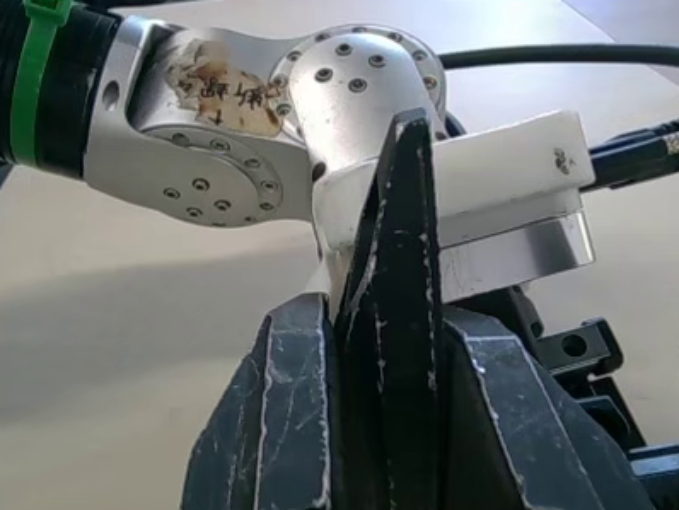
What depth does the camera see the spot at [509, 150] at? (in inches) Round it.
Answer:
5 inches
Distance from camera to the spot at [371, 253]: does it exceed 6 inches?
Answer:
no
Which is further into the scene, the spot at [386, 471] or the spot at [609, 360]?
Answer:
the spot at [609, 360]
